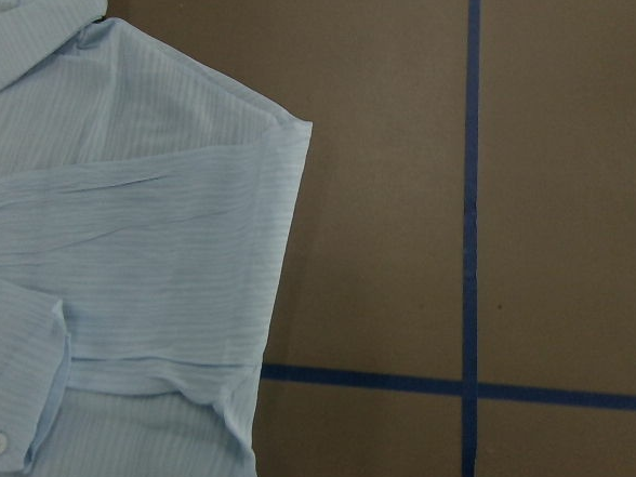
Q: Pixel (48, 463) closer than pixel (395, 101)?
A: Yes.
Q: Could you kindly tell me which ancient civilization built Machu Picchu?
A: Machu Picchu was built by the Inca civilization.
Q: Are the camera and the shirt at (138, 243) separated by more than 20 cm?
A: Yes.
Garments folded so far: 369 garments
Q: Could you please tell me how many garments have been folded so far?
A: 369 garments
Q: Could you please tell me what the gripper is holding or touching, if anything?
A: No gripper is visible in the photo, so nothing can be seen being held or touched by it.
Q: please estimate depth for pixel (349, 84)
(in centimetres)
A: Looks like 38.6 cm.
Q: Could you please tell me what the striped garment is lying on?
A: A brown surface with blue lines
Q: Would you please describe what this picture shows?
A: A light blue, finely striped shirt lies partly in view on the left of a brown surface marked with crossing dark blue lines.
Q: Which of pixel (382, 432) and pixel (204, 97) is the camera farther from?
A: Pixel (204, 97) is the more distant one.
